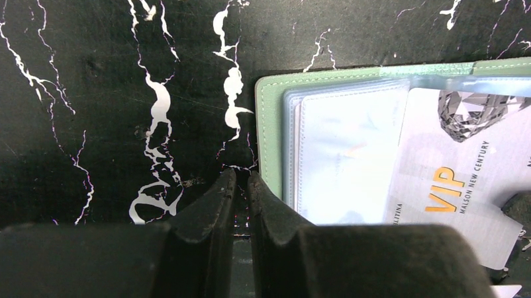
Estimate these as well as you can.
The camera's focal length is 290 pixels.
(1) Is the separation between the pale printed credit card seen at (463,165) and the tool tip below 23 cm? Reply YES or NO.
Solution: YES.
